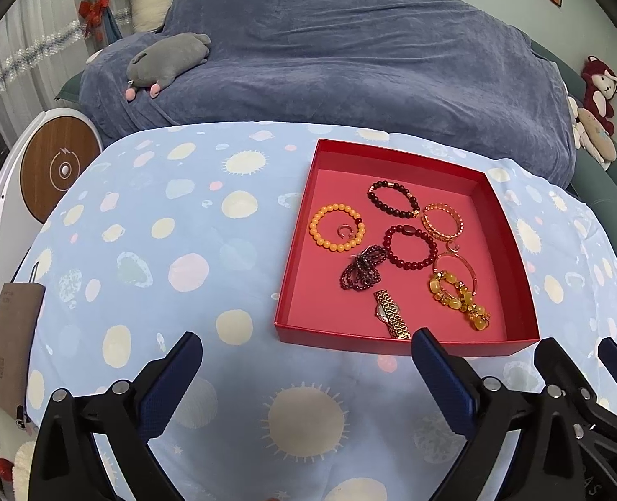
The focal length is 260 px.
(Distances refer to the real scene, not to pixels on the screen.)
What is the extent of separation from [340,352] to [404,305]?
0.252 feet

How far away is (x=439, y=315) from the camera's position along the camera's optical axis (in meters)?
0.223

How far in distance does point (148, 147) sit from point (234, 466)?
527 millimetres

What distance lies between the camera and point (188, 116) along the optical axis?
0.773m

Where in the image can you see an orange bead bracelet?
(336, 228)

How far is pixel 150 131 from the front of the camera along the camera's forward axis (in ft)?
1.475

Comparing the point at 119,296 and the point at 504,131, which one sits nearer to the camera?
the point at 119,296

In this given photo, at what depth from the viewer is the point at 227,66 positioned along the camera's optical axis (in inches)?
33.04

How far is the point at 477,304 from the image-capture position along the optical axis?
0.229m

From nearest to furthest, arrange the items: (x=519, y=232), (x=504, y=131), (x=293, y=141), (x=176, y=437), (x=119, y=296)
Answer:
(x=176, y=437) → (x=119, y=296) → (x=519, y=232) → (x=293, y=141) → (x=504, y=131)

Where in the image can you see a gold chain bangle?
(443, 221)

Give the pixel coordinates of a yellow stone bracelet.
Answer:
[459, 299]

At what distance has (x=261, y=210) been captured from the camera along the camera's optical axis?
0.300m

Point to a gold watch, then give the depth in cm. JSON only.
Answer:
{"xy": [392, 315], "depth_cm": 21.9}

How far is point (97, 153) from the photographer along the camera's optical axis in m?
0.798

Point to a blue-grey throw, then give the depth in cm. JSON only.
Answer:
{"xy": [325, 60], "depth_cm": 85.2}

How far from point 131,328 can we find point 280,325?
0.161m

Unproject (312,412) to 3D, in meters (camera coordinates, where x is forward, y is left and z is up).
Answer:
(0.175, -0.004, -0.128)

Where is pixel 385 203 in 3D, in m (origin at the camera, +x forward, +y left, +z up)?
(0.309, -0.096, 0.059)

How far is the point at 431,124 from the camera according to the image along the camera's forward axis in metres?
0.733

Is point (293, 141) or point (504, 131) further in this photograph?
point (504, 131)

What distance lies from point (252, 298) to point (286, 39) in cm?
119.2

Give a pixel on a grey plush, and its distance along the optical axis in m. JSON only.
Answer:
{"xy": [170, 60], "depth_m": 0.723}
